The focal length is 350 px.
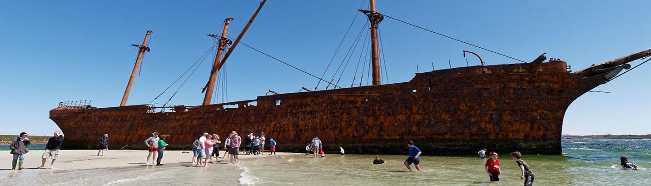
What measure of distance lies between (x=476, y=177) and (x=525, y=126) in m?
8.43

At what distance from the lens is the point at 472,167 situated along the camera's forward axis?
1030 centimetres

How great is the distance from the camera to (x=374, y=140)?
1714cm

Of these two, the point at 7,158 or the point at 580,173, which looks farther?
the point at 7,158

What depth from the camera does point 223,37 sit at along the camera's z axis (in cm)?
3066

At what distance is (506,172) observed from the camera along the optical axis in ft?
29.2

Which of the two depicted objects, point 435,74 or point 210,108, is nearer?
point 435,74

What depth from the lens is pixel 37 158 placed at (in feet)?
48.5

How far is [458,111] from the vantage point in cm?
1545

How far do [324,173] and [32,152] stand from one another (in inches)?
879

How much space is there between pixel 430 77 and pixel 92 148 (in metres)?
27.0

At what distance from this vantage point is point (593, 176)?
8.37m

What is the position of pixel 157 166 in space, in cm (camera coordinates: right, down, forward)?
(-528, 232, 1120)

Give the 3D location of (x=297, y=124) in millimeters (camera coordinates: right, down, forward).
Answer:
(-1537, 1800, 19676)

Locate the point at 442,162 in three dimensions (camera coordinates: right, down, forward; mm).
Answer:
(4145, 2452, 12053)

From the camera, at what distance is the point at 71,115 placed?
30492 millimetres

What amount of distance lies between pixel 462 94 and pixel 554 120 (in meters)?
3.87

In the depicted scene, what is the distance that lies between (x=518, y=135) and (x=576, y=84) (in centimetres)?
334

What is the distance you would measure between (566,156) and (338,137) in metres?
11.2

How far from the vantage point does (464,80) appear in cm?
1555

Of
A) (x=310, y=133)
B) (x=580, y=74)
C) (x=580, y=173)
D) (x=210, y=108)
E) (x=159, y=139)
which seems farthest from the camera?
(x=210, y=108)

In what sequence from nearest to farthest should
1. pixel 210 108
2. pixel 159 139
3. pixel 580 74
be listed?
pixel 159 139
pixel 580 74
pixel 210 108
